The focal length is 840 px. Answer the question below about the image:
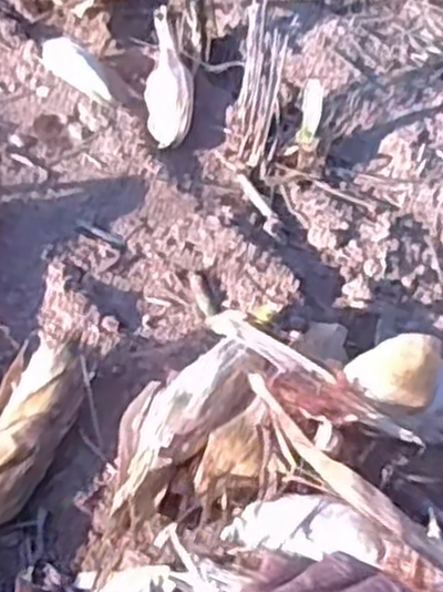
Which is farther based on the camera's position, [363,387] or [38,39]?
[38,39]

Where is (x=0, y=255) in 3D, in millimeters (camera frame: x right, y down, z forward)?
(-272, -50, 1015)

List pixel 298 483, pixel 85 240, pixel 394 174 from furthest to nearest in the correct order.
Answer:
pixel 394 174 > pixel 85 240 > pixel 298 483

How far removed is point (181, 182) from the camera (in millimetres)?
1123

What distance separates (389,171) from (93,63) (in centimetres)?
45.4

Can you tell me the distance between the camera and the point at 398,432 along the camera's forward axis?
819mm

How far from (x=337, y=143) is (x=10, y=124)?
0.47 metres

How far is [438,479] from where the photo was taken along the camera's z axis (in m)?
0.87

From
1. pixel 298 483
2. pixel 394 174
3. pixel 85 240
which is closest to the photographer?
pixel 298 483

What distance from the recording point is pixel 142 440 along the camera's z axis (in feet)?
2.76

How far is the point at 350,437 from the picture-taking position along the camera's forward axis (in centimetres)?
81.8

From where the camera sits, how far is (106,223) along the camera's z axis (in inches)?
41.77

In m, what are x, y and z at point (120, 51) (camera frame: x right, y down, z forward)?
(-0.154, -0.371, 1.252)

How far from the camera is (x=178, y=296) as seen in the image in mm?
1000

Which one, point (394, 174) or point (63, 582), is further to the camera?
point (394, 174)

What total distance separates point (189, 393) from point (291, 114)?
1.796ft

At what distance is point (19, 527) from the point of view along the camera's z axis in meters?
0.84

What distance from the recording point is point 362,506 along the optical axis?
2.605 feet

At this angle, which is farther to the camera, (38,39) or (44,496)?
(38,39)

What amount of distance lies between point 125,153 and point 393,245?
1.247ft

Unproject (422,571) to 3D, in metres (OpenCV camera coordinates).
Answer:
(0.183, 0.251, 0.782)

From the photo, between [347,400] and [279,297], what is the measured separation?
19.8 cm

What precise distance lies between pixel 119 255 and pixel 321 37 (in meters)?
0.54
